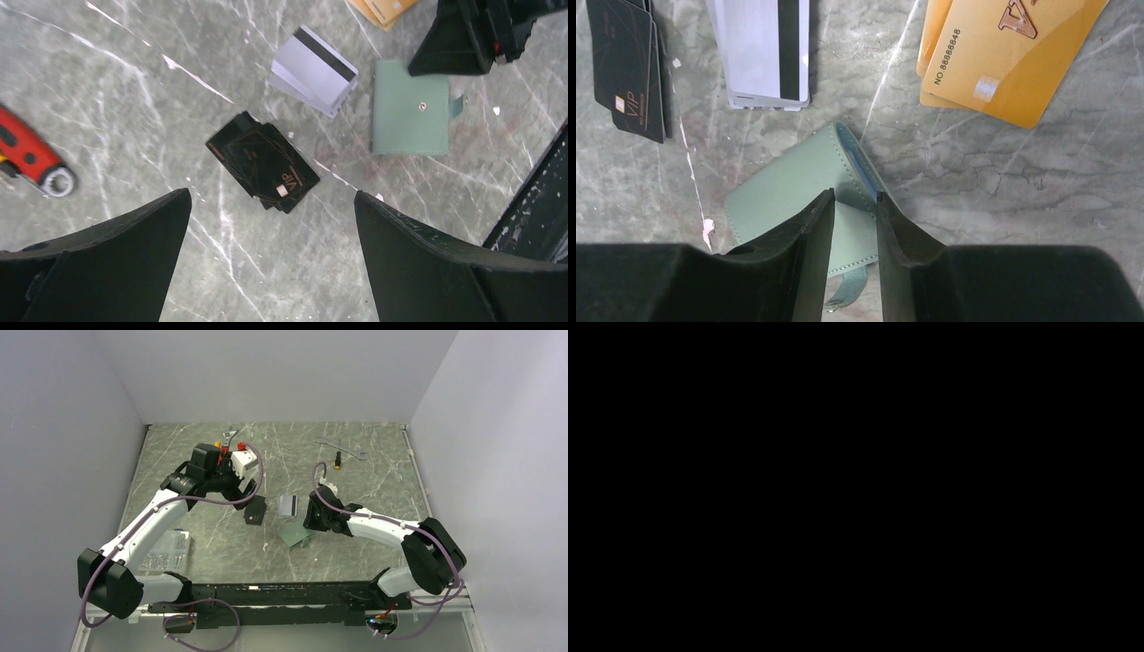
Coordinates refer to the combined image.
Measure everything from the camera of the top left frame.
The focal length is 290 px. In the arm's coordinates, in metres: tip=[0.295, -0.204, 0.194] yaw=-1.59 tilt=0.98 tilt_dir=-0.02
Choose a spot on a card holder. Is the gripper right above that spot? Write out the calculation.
Card holder: pixel (409, 107)
Going straight down, the gripper lands at: (278, 192)
Offset right in the picture: about 0.144 m
Offset up in the picture: about 0.095 m
Picture right, in the arm's axes = (cos(yaw), sin(yaw)) = (cos(-1.59), sin(-1.59)) = (-0.019, -1.000)
Picture up, in the arm's axes = (-sin(yaw), cos(yaw)) = (1.000, -0.019)
Move = offset right * picture right + offset up * picture up = 0.144 * (-0.019, -1.000) + 0.095 * (1.000, -0.019) = (0.092, -0.146) m
Target = tip + move = (0.295, -0.204) + (0.092, -0.146) = (0.387, -0.350) m
Distance to move = sqrt(0.092^2 + (-0.146)^2) = 0.173 m
Lined up (within 0.02 m)? 0.173 >= 0.02, so no
